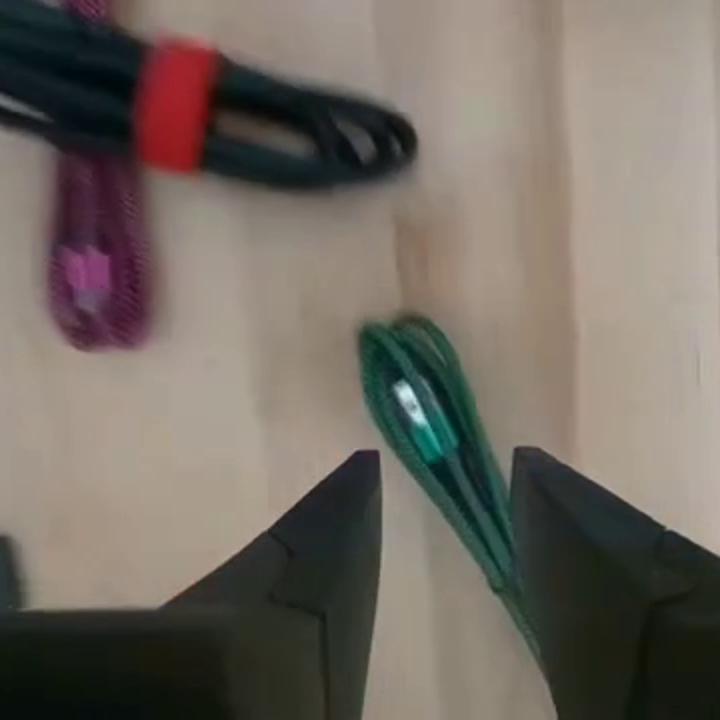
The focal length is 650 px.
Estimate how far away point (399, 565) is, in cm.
20.3
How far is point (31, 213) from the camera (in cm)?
19.1
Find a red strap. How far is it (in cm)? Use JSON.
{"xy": [181, 69], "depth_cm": 15.4}
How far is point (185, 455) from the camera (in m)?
0.200
